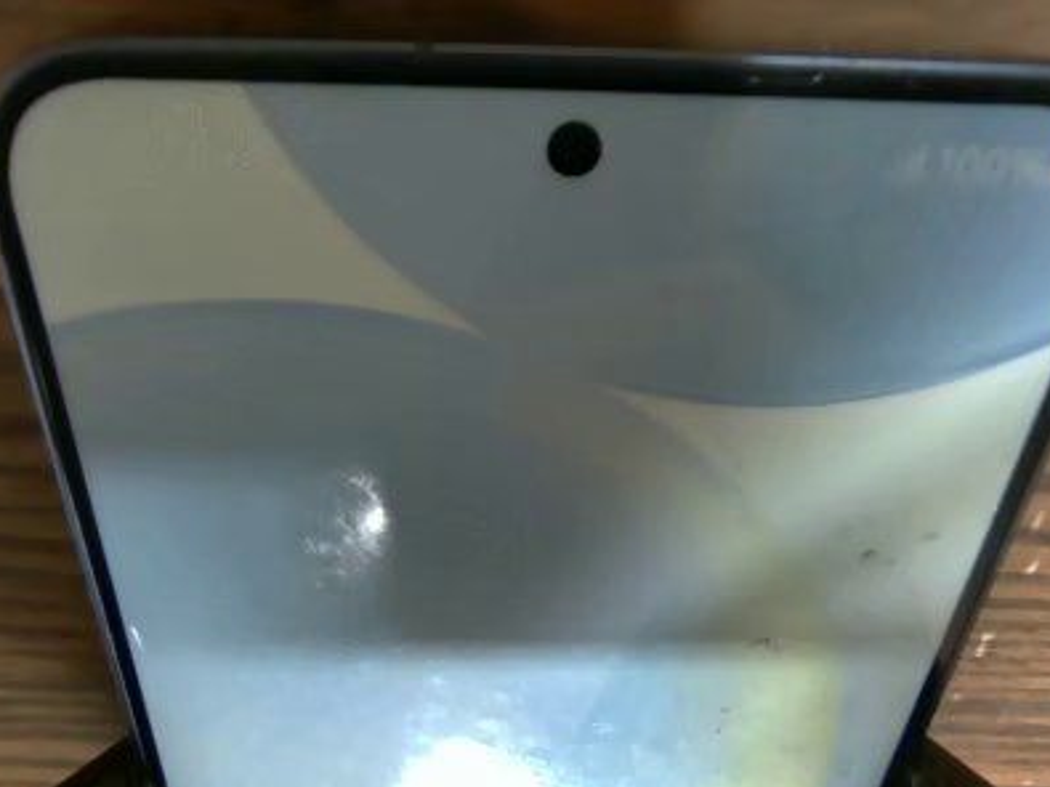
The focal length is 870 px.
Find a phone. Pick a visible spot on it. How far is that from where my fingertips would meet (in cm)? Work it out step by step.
Where the fingertips would meet: at (480, 786), depth ≈ 9.5 cm
Phone: at (559, 349), depth ≈ 6.1 cm
Ahead = object depth - fingertip depth = 6.1 - 9.5 = -3.4 cm
Right of the fingertips ≈ 0.6 cm
Down from the fingertips ≈ -4.3 cm
Straight-line distance = sqrt(ahead^2 + right^2 + down^2) = sqrt((-3.4)^2 + 0.6^2 + (-4.3)^2) = 5.5 cm
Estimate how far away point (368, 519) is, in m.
0.069
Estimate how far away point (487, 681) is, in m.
0.079
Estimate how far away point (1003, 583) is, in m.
0.083
